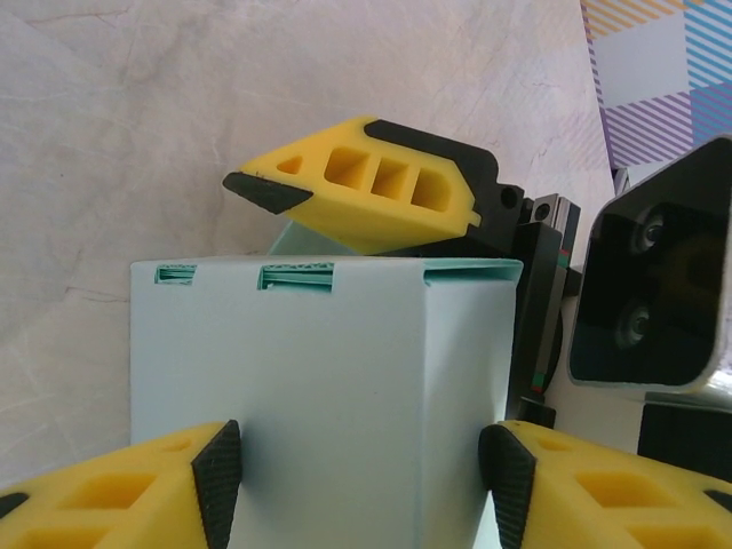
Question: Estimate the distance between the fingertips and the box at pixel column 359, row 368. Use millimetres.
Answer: 27 mm, roughly.

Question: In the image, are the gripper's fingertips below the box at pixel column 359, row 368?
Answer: Yes.

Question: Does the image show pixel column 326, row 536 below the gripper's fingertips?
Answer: Yes.

